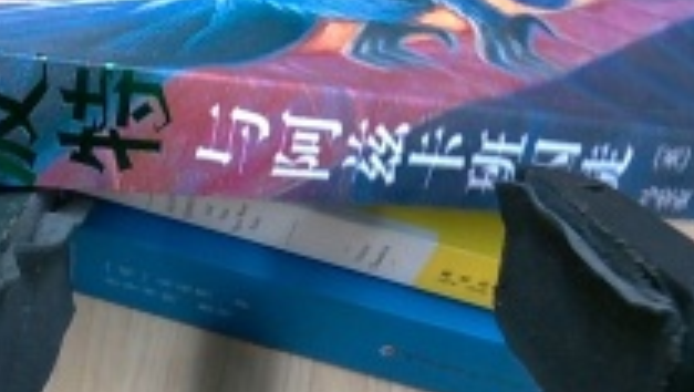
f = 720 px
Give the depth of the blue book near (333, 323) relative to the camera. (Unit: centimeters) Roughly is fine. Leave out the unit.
16
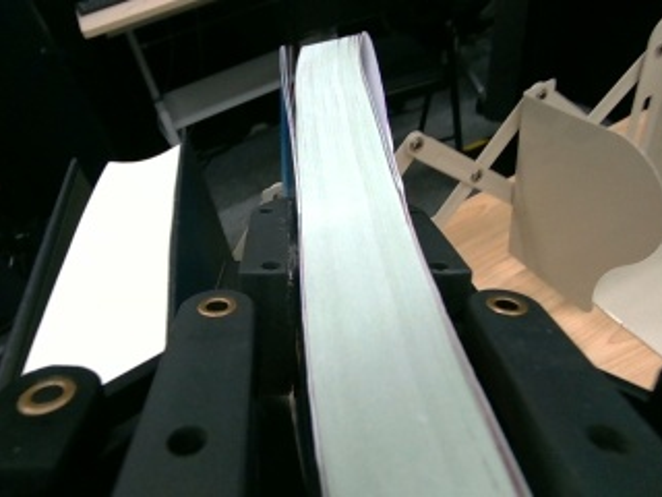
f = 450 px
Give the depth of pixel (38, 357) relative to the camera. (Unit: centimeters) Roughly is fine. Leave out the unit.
10
